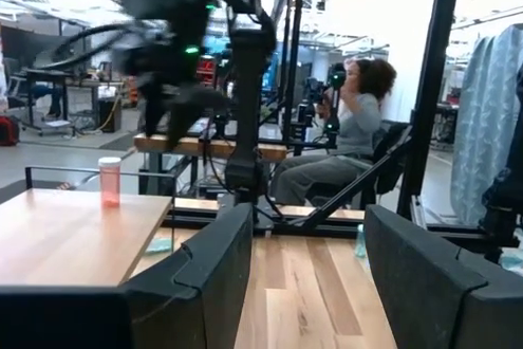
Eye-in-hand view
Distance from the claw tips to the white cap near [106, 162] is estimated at 38.4 cm.
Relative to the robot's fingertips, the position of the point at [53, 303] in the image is lower.
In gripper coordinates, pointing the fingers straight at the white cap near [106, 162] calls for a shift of 22.9 cm left and 8.8 cm down.
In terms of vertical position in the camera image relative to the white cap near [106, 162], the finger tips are further down.
